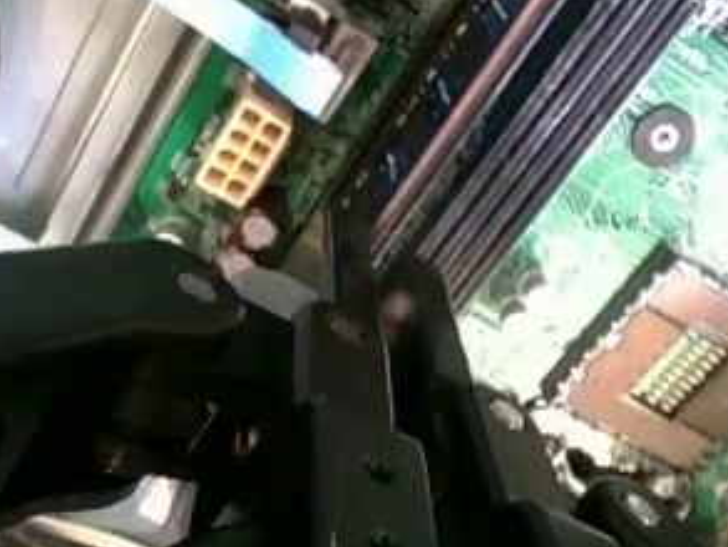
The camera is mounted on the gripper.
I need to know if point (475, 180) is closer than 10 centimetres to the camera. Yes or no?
no
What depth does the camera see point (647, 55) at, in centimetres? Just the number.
17.5
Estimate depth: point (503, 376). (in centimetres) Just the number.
21.5
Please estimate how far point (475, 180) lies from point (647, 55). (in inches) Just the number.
1.5
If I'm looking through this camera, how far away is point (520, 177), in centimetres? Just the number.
18.6
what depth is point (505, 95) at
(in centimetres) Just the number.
17.9
